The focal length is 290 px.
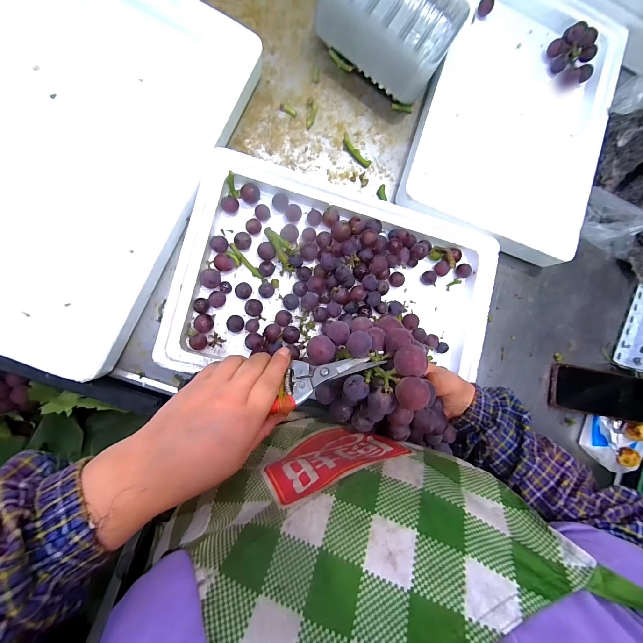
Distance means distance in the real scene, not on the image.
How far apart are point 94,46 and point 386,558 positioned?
2.130ft

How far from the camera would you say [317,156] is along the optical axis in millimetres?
458

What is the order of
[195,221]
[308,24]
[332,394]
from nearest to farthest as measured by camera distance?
[332,394] < [195,221] < [308,24]

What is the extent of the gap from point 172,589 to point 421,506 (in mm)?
166

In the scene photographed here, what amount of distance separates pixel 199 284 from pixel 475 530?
0.386m

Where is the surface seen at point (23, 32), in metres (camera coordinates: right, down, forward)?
(-0.376, -0.363, 0.369)

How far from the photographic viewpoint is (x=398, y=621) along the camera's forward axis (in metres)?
0.160

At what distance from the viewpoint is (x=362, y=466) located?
23.7 centimetres

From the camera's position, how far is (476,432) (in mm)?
341

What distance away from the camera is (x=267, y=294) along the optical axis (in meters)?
0.411

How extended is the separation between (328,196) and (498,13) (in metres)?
0.448

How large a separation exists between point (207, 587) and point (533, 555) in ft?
0.676

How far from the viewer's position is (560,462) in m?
0.321

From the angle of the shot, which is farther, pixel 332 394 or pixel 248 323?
pixel 248 323

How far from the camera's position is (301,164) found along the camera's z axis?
0.453 meters

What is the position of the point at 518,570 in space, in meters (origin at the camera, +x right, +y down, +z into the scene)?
(0.123, 0.156, 0.184)

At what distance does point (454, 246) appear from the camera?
0.458 metres

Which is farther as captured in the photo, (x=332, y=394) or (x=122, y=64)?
(x=122, y=64)

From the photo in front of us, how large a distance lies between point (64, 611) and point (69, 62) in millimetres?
579

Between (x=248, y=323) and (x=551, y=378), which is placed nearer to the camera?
(x=248, y=323)

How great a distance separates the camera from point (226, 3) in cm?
43.7

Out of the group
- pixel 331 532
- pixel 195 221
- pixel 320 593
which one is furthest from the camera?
pixel 195 221

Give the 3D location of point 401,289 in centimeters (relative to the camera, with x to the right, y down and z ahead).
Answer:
(12.6, -5.1, 46.0)
